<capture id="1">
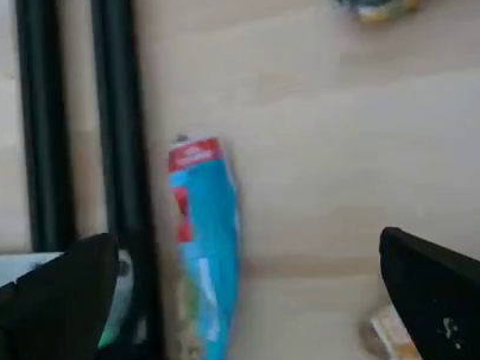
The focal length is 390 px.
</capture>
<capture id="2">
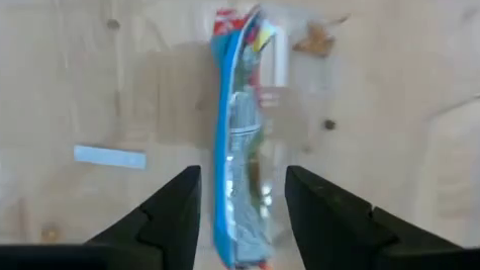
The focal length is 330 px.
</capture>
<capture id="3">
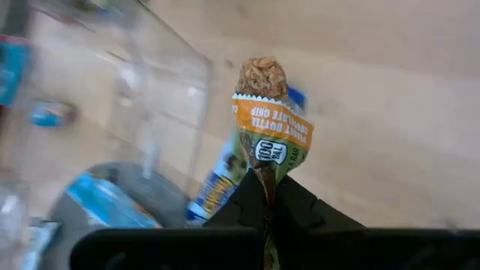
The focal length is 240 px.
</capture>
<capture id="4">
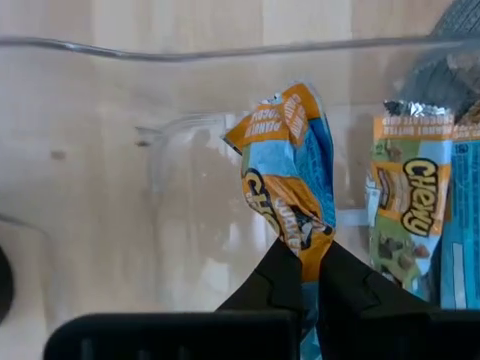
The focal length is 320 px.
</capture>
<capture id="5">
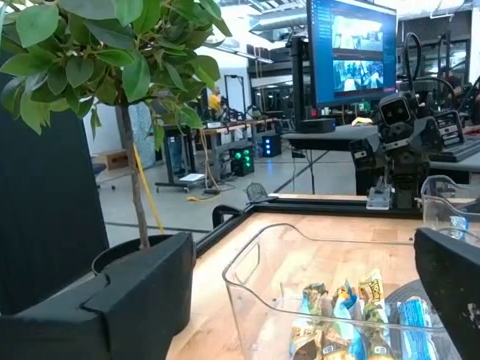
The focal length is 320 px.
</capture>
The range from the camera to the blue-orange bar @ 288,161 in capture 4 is 90 mm.
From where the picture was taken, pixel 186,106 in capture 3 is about 244 mm away.
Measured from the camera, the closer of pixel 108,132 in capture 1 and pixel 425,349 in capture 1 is pixel 425,349 in capture 1.
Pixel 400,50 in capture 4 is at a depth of 161 mm.
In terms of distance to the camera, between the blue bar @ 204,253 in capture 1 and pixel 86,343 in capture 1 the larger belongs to the blue bar @ 204,253 in capture 1.
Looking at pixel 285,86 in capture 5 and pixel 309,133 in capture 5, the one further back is pixel 285,86 in capture 5.
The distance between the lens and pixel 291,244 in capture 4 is 90 mm.
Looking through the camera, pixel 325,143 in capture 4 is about 96 mm away.
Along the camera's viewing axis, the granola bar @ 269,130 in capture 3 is 84 mm out.
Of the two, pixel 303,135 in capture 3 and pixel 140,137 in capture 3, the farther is pixel 140,137 in capture 3.
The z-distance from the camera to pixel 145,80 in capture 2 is 159 mm.
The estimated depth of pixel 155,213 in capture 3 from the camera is 245 mm.
